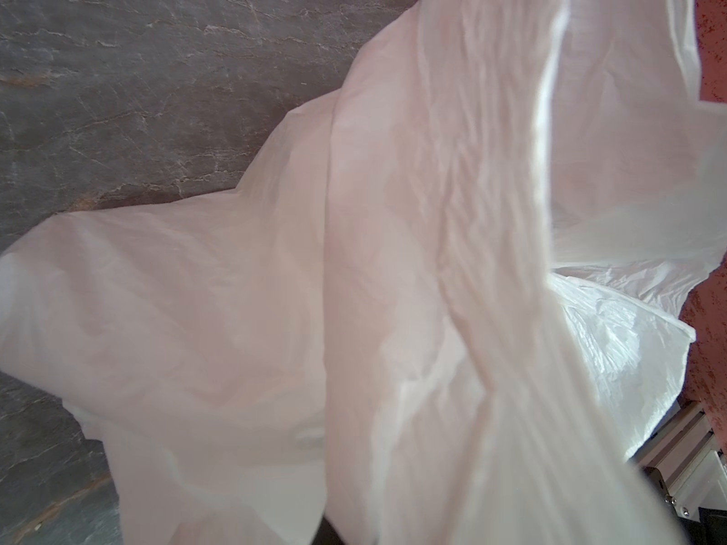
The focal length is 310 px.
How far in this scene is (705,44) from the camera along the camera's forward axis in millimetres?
466

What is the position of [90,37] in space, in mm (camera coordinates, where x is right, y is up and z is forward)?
(-229, 185, 256)

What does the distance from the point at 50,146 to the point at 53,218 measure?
0.06 m

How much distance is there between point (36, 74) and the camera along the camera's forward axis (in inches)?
9.10

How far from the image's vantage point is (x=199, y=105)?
28.1cm

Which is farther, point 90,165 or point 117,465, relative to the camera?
point 90,165

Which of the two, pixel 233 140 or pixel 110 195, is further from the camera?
pixel 233 140

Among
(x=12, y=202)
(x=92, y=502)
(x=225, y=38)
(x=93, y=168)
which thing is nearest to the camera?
(x=92, y=502)

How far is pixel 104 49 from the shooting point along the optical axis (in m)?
0.26

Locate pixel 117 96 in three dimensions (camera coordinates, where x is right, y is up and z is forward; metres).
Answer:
(-0.202, 0.136, 0.252)

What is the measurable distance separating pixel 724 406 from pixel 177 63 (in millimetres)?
880

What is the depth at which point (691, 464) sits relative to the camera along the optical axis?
451mm

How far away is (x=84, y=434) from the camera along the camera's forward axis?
0.19 m

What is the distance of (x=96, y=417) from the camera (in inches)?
7.40

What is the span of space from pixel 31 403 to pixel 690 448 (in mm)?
769

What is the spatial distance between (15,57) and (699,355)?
91.9 cm

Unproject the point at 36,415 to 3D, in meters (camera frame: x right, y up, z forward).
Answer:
(-0.193, -0.079, 0.182)

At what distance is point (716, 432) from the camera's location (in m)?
0.51

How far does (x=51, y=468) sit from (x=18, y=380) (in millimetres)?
52

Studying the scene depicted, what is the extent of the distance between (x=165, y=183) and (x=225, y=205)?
1.87 inches

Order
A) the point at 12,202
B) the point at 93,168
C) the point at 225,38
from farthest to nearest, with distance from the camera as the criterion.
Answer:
the point at 225,38 > the point at 93,168 > the point at 12,202

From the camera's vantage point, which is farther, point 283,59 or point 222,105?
point 283,59

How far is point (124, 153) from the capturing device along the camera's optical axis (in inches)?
9.53
